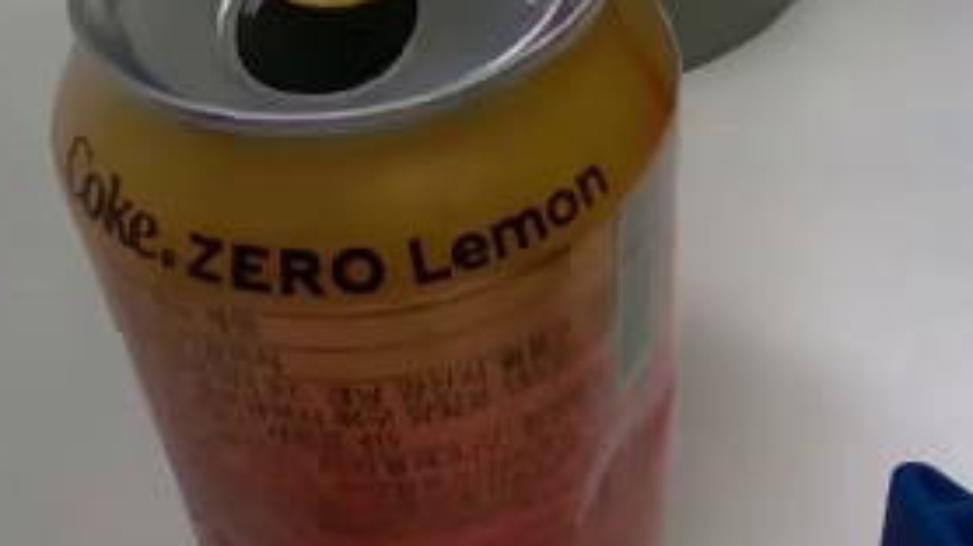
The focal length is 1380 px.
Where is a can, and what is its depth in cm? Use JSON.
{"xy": [407, 320], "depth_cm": 12.6}
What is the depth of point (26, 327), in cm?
27.7
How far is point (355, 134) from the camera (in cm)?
12.2
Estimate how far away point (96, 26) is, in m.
0.13
